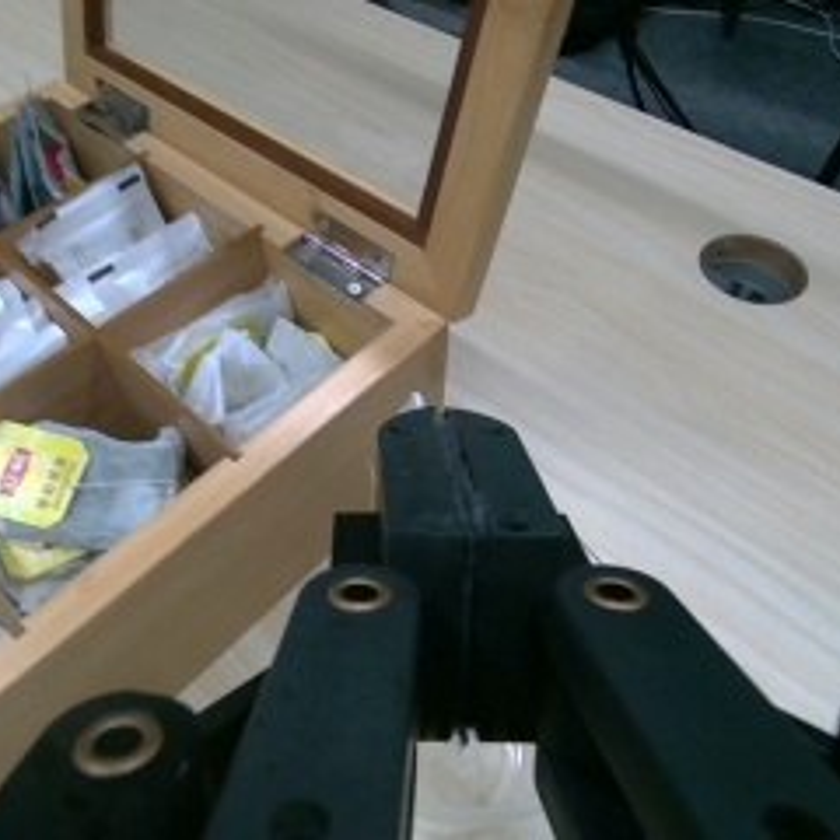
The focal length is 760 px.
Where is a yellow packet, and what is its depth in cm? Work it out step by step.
Pixel: (26, 467)
Opposite edges: (10, 517), (39, 431)
Span in the image = sqrt((39 - 10)**2 + (517 - 431)**2) = 91 px
Physical span ~ 2.7 cm
Distance from the camera = focal length * physical span / span in the image = 760 * 2.7 / 91 = 22.5 cm
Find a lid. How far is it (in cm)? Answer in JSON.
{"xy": [355, 113], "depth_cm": 44.9}
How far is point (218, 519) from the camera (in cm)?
20.5
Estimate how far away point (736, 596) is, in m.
0.26
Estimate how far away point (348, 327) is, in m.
0.27
